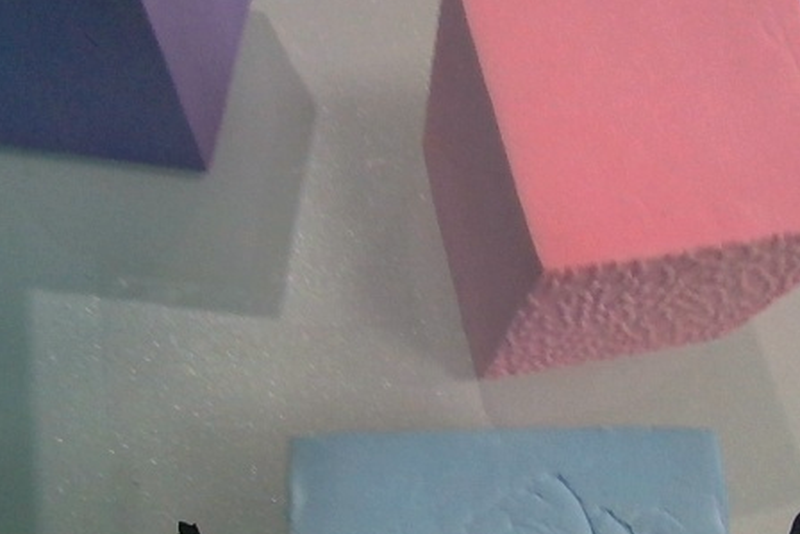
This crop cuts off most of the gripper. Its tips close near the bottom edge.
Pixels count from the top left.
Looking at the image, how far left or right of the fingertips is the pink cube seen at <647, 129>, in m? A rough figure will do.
I'd say 0.03 m right.
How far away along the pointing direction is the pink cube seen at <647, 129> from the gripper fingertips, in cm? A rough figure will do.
Roughly 4 cm ahead of the tips.
